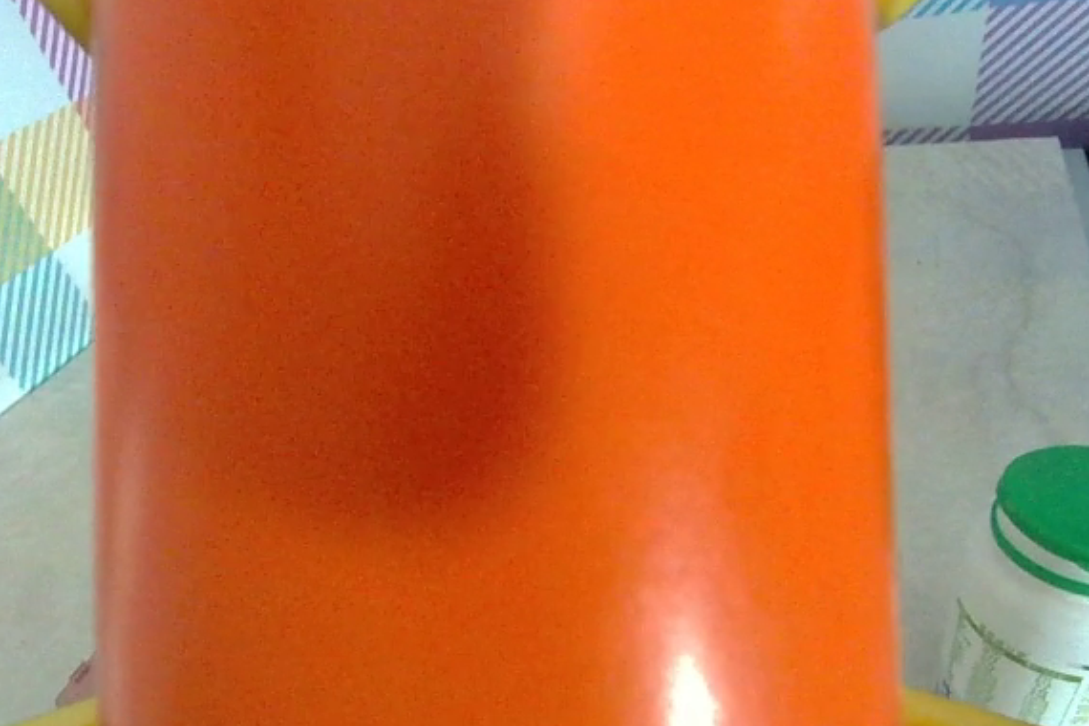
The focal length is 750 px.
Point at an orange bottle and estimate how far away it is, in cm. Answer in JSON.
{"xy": [497, 514], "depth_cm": 4.2}
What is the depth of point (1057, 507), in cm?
18.8
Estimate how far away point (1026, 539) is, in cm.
18.9
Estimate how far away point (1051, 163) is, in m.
0.512
